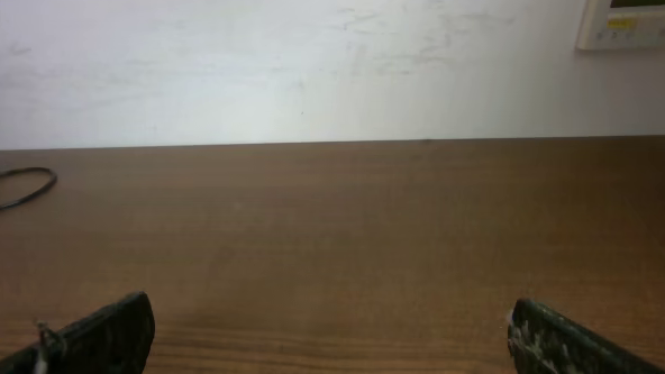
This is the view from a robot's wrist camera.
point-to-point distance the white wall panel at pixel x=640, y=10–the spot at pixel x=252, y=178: 59cm
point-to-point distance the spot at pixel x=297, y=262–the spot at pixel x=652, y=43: 59cm
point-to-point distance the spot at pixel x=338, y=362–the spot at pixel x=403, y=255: 13cm
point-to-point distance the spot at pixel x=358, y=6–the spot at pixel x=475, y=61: 20cm
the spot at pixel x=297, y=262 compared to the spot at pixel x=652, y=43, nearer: The spot at pixel x=297, y=262
